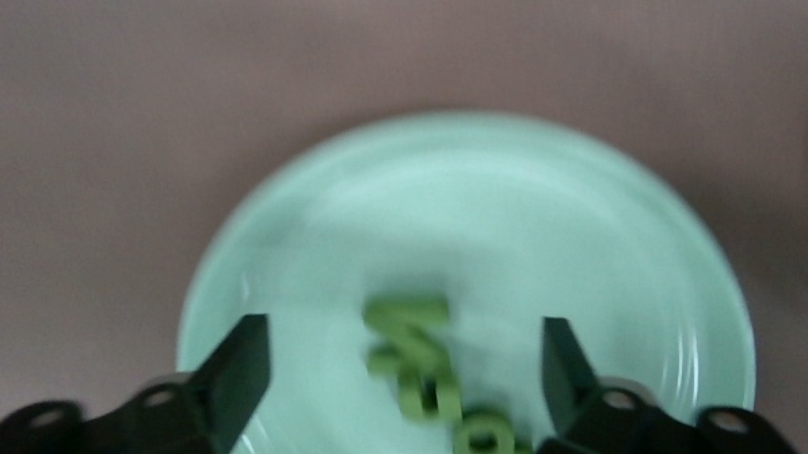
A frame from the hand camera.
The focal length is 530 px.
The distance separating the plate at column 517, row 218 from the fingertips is 6.0 cm.
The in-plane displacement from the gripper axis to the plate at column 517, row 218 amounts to 3.9 cm right and 3.7 cm up.
